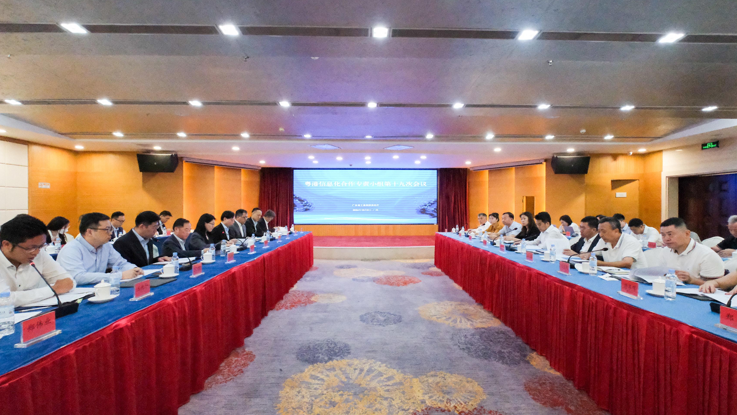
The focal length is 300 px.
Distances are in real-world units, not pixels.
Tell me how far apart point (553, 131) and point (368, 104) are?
11.9 feet

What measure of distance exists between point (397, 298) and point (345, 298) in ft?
2.31

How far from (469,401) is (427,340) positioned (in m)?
0.90

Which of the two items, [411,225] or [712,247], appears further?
[411,225]

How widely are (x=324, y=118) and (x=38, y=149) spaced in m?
6.37

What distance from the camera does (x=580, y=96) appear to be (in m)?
3.64

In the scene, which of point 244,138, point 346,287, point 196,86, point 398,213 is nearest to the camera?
point 196,86

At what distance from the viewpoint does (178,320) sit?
181cm

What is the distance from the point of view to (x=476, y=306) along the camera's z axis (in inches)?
151

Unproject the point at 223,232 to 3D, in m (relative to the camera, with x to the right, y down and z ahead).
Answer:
(-2.27, 0.40, 4.80)

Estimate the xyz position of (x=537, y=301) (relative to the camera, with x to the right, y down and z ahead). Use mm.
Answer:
(1428, 792, 2549)

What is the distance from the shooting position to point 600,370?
182 cm

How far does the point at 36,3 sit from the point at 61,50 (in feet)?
2.35

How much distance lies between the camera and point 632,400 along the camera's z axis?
1.60m

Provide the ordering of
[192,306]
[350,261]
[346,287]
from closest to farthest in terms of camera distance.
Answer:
[192,306]
[346,287]
[350,261]

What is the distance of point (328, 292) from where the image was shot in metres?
4.47

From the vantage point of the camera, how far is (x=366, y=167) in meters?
9.92

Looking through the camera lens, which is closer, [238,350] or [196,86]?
[238,350]

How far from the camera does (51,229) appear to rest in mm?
4503

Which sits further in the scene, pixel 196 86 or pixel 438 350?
pixel 196 86

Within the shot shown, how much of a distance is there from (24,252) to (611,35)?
3.97 metres

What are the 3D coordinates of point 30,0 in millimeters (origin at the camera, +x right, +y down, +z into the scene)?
(-2100, -1285, 1923)

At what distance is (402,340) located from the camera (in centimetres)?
279
